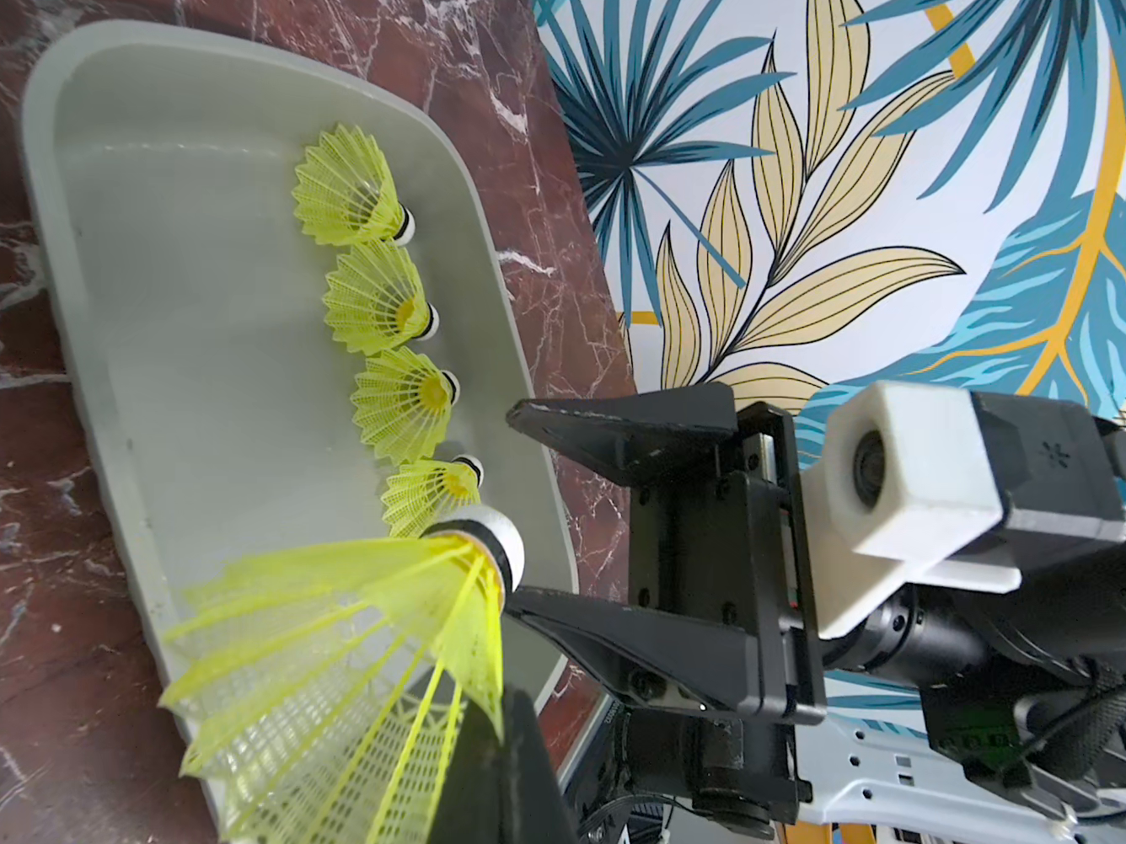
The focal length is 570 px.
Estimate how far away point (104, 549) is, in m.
0.23
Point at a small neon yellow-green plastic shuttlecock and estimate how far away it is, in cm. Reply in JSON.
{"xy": [427, 488], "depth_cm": 36.6}
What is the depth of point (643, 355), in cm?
75.5
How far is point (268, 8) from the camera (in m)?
0.35
